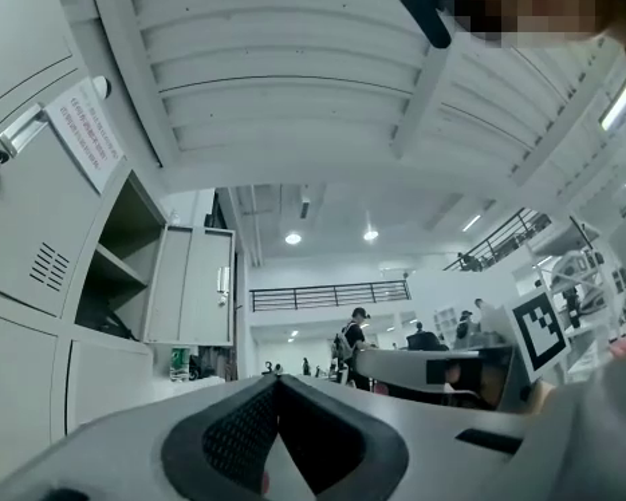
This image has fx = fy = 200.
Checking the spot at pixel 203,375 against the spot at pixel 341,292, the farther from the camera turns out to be the spot at pixel 341,292.
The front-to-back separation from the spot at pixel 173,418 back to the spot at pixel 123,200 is 16 in.
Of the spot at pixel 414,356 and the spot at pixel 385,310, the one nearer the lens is the spot at pixel 414,356.
